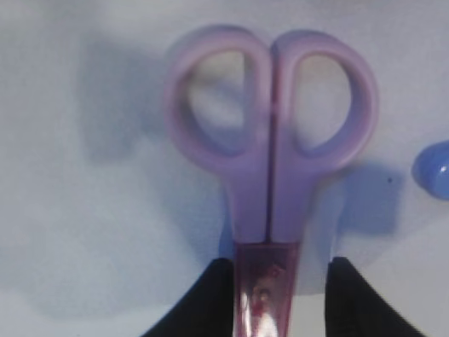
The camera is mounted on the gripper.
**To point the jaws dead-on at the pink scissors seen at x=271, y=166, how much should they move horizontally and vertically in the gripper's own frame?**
Left: 0.1 in, up: 1.5 in

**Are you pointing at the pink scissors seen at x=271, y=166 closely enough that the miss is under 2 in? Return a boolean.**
True

